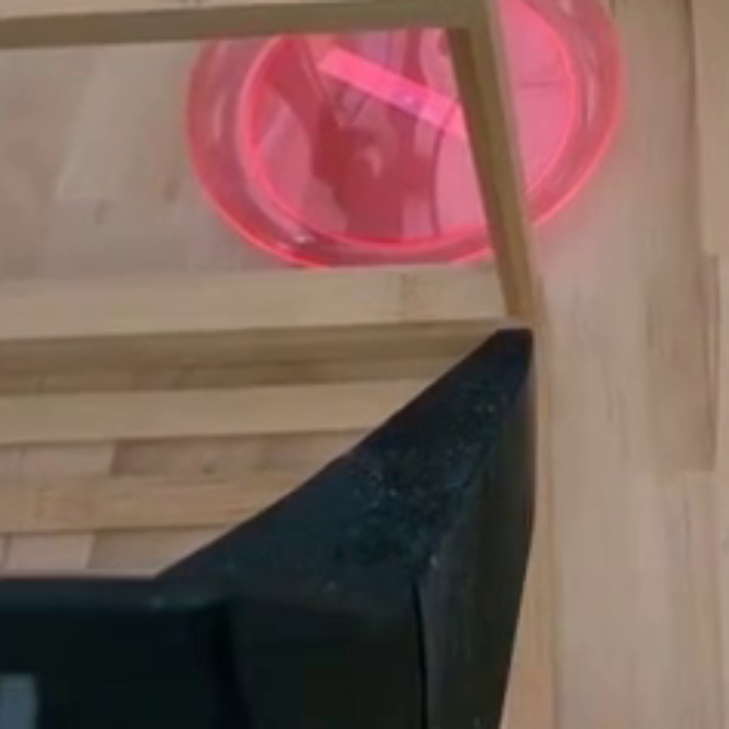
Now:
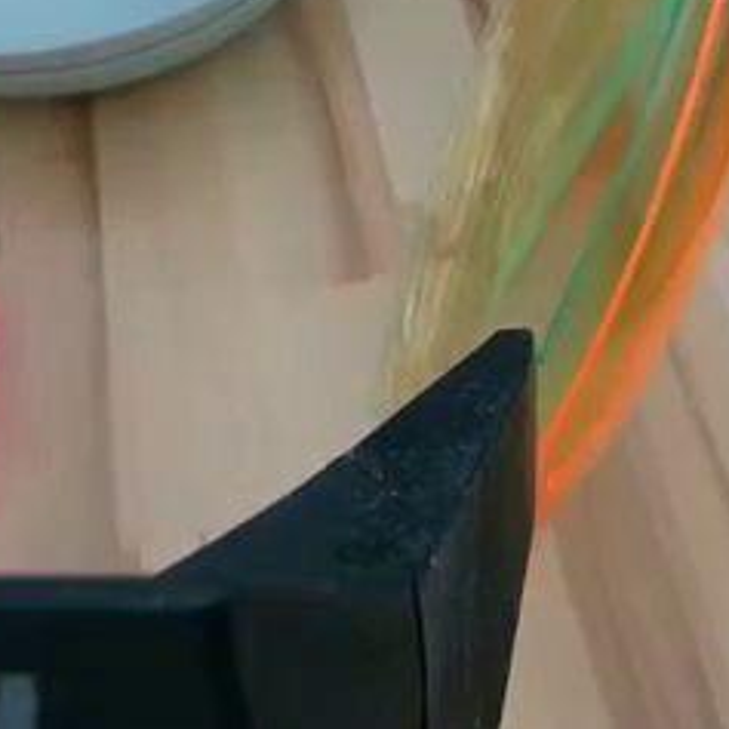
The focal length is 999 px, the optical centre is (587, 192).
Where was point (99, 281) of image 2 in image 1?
[690, 52]
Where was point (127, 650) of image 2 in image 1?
on the gripper
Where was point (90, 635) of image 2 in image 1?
on the gripper
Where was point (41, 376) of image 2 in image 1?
[646, 114]
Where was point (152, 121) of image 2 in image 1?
out of view
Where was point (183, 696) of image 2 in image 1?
on the gripper
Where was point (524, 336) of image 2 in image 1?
on the gripper
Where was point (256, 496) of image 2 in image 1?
out of view
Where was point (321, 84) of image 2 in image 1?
out of view
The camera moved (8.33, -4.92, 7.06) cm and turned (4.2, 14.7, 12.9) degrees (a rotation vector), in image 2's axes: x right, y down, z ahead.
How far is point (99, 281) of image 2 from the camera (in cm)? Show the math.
In image 1: (690, 52)
Lens distortion: small
Corrected for the turn = (690, 52) rotated by (-4.2, -14.7, -12.9) degrees = (408, 134)
Parallax in x = 408 − 99 = 309 px
Pixels from centre = 408 − 587 = -179 px
Depth = (focal length × move right − pixels from centre × move ahead) / parallax = (999 × 8.33 − (-179) × 7.06) / 309 = (8321.67 − (-1263.74)) / 309 = 9585.41 / 309 = 31.0 cm
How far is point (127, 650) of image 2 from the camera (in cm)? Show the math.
In image 1: it moves with the camera, so can't triangulate
Estimated depth ≈ 3.5 cm
